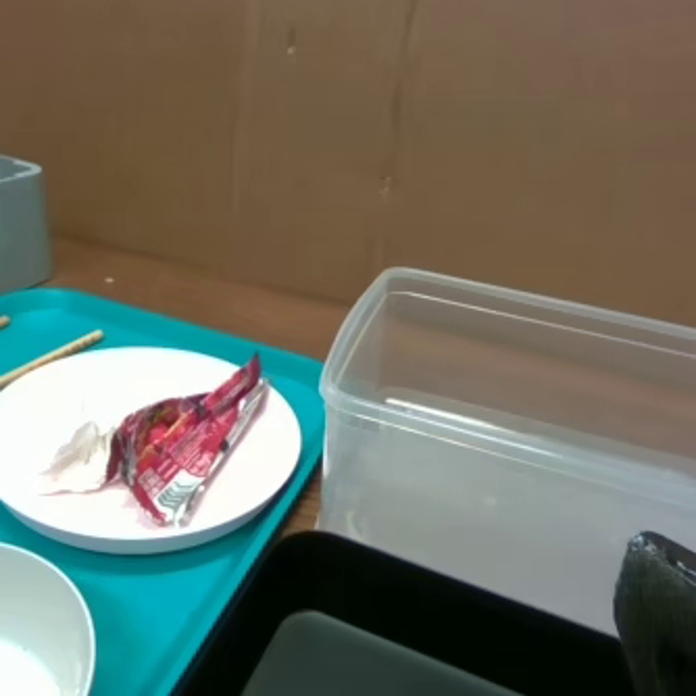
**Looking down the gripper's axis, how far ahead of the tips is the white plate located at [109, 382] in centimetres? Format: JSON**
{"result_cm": 33.0}

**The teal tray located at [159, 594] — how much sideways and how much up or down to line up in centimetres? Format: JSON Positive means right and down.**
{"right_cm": -6.2, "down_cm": 18.1}

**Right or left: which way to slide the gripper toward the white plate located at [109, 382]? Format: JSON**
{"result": "left"}

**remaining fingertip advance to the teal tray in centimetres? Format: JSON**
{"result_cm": 16.3}

